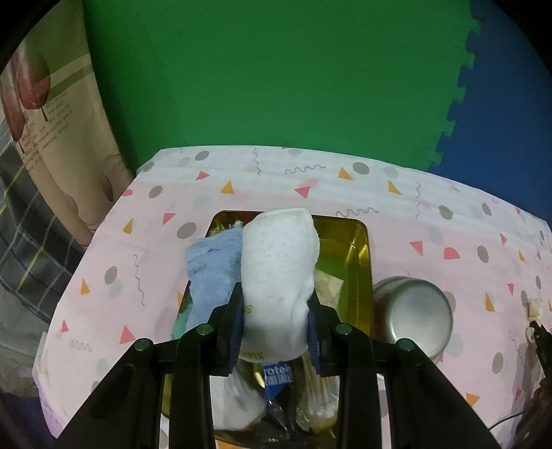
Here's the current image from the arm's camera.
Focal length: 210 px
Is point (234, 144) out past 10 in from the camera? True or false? True
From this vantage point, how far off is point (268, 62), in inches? About 10.7 in
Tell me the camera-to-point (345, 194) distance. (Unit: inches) About 12.2 in
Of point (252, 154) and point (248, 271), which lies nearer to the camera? Point (248, 271)
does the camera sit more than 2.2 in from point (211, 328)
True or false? True
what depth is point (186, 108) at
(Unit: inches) About 14.7 in
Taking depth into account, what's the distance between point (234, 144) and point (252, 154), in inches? About 2.5 in
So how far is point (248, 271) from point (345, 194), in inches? About 9.7 in
